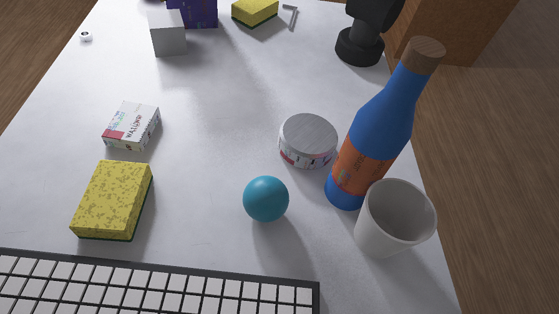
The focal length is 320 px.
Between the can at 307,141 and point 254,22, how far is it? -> ~33.0 cm
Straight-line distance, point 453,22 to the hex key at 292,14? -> 151.8 cm or so.
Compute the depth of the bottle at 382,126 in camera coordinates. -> Looks like 30.3 cm.
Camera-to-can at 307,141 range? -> I'd say 44.0 cm.
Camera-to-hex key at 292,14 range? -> That's 68.9 cm.
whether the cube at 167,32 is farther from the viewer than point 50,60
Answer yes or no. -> No
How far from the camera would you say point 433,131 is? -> Approximately 163.3 cm.
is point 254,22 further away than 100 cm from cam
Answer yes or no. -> No
